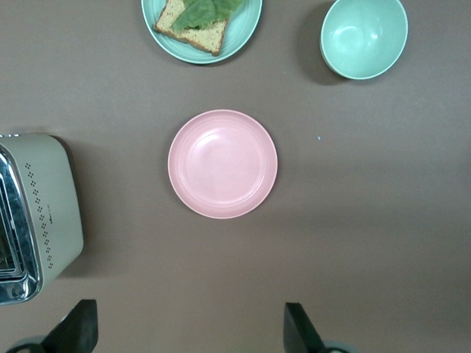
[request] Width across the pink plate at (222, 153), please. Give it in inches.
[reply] My estimate is 7.9 inches.
